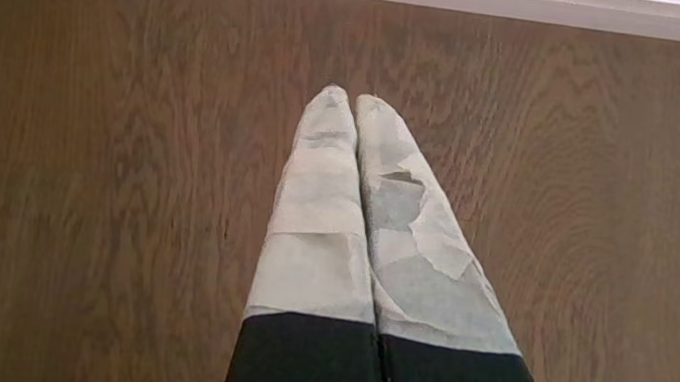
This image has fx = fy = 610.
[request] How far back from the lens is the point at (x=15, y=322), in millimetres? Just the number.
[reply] 579
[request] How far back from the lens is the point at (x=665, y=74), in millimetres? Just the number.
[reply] 659
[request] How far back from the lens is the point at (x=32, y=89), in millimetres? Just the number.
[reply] 589
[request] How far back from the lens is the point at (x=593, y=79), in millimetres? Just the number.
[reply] 650
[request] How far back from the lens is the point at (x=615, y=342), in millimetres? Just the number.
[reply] 654
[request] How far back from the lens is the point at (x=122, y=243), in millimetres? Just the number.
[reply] 593
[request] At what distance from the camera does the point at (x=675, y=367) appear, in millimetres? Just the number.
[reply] 662
